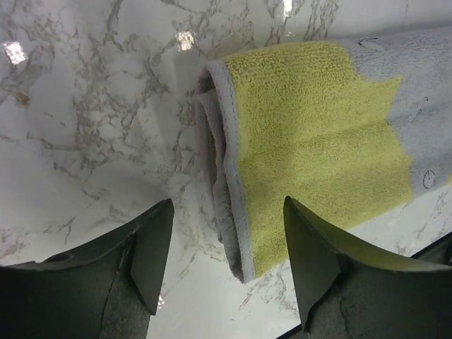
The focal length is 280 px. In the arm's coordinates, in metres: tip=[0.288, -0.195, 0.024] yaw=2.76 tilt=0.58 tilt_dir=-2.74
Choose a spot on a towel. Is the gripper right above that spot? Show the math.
Towel: pixel (337, 126)
Where the gripper would land: (227, 205)
Gap right in the picture ≈ 0.067 m
Gap up in the picture ≈ 0.035 m
Picture right, in the arm's axes = (cos(yaw), sin(yaw)) = (cos(2.76), sin(2.76)) = (-0.928, 0.372)
Picture up, in the arm's axes = (-sin(yaw), cos(yaw)) = (-0.372, -0.928)
Move = gap right × picture right + gap up × picture up = 0.067 × (-0.928, 0.372) + 0.035 × (-0.372, -0.928) = (-0.075, -0.008) m
Goal = tip + move = (0.288, -0.195) + (-0.075, -0.008) = (0.213, -0.203) m
Distance to move = √((-0.075)² + (-0.008)²) = 0.075 m
Lined up (within 0.02 m)? 0.075 ≥ 0.02, so no
